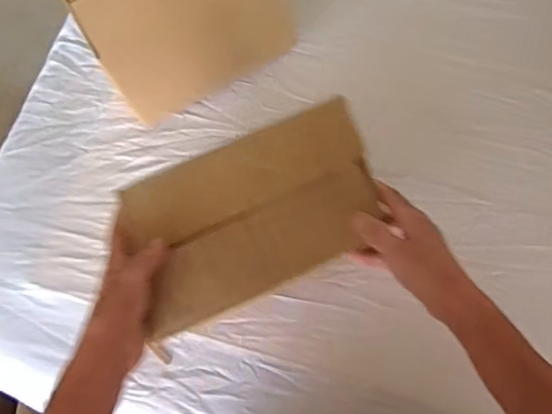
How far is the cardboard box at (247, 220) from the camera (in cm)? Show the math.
Edge pixels: (126, 243), (362, 142)
Real span ~ 22.5 cm
Span in the image = sqrt((362 - 126)**2 + (243 - 142)**2) = 257 px
Focal length ~ 560 px
Depth = focal length * real span / span in the image = 560 * 22.5 / 257 = 49.0 cm
